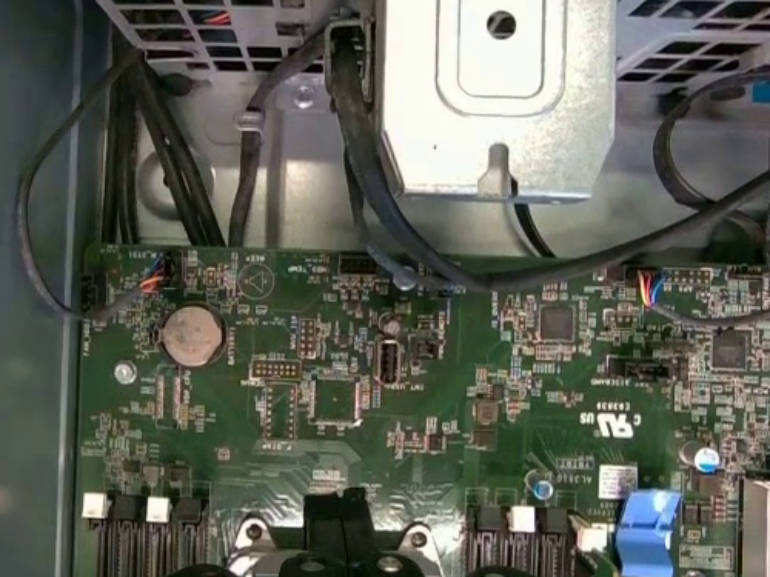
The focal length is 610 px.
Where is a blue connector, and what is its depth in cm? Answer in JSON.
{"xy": [646, 526], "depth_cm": 20.0}
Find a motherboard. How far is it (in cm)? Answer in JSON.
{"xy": [505, 422], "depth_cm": 20.6}
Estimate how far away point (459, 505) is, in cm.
20.5
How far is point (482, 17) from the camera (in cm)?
12.6
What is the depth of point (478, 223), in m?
0.22
